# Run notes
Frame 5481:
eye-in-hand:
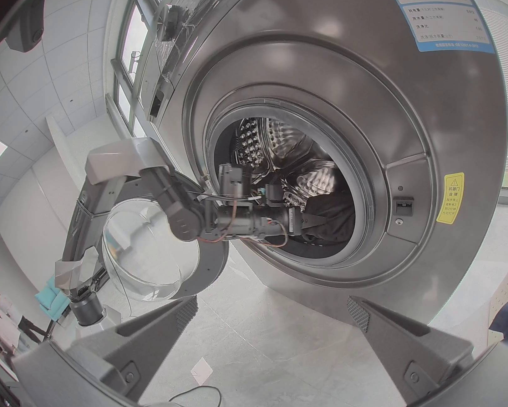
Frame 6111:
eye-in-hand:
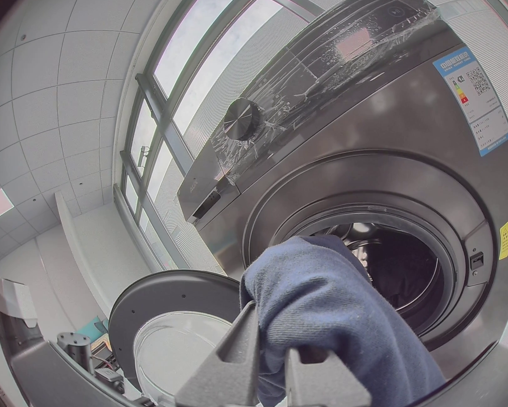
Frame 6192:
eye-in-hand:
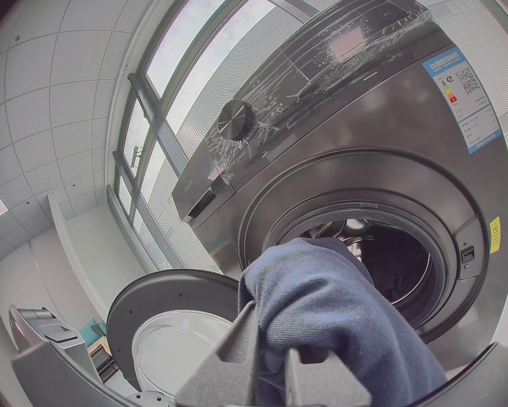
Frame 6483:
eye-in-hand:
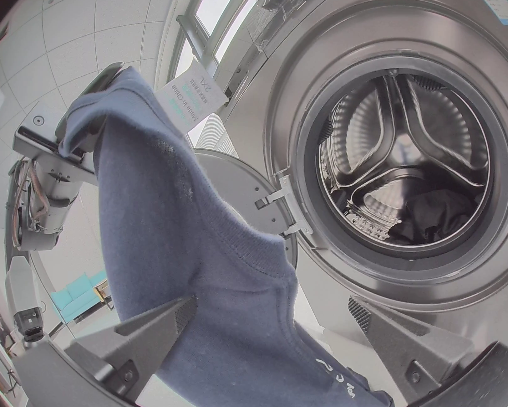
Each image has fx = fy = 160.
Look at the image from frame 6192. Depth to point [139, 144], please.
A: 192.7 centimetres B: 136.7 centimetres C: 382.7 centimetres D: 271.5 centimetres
A
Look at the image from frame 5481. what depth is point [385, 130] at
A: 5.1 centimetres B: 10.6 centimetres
B
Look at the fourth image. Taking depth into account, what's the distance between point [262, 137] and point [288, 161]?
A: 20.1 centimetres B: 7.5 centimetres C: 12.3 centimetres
B
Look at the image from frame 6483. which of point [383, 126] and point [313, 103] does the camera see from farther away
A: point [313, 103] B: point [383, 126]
B
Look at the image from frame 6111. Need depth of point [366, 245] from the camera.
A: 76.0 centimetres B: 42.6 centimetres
B
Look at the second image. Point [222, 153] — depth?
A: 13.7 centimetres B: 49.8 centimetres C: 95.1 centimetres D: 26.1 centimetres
D
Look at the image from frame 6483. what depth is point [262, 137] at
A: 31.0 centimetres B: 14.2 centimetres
A
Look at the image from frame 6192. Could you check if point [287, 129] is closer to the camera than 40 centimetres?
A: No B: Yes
B
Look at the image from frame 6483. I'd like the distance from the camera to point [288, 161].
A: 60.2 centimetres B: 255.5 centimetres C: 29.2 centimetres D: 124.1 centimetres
C
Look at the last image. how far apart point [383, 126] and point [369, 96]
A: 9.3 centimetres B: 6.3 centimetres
A
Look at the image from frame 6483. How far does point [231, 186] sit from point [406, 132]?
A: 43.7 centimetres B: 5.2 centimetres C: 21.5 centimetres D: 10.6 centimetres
A
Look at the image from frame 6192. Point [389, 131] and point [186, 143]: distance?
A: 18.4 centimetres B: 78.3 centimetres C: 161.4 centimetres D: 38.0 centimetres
C
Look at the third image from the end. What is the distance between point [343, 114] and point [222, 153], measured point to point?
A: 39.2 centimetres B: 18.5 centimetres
B
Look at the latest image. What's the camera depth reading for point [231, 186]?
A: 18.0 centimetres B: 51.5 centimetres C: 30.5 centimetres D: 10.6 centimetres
C
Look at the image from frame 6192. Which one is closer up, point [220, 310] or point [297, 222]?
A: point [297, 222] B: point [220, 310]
A
